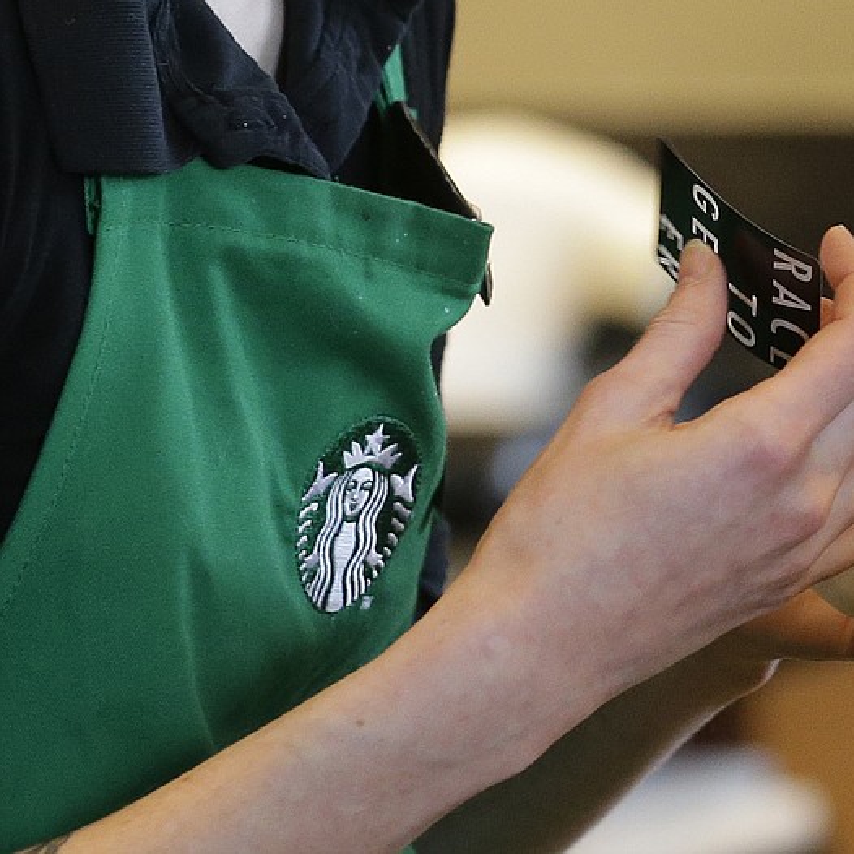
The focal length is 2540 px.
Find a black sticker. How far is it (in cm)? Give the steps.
Location: (746, 260)
Edge pixels: (659, 142), (806, 341)
Apparent span = sqrt((806 - 659)^2 + (341 - 142)^2) = 247 px
Physical span ≈ 6.2 cm
Distance from the camera = focal length * physical span / apparent span = 2540 * 6.2 / 247 = 63.8 cm
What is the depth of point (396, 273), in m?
0.695
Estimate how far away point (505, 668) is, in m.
0.580
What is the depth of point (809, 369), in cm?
59.3
